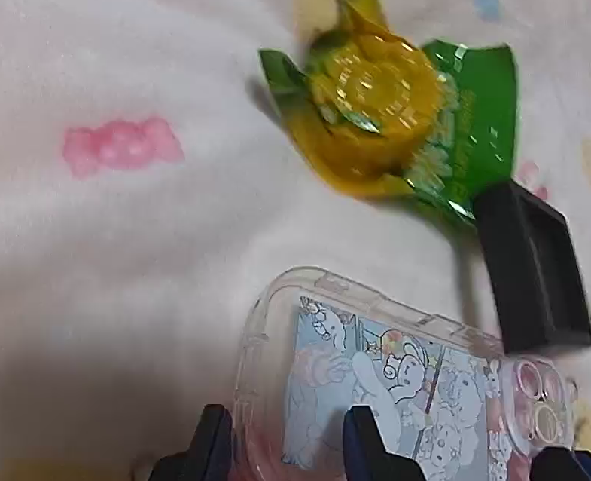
- Guess how far pixel (326, 8) is from the lens. Round it.
- approx. 7 inches
- So how far is pixel (535, 206) from pixel (568, 59)? Round it.
- approx. 6 inches
- Need depth of pixel (306, 56) from the camera. Round it.
- approx. 7 inches
- What's the camera's distance to pixel (535, 206)? Round it.
- approx. 7 inches
- From this vantage point, how far off is pixel (424, 343)? Round it.
- approx. 6 inches
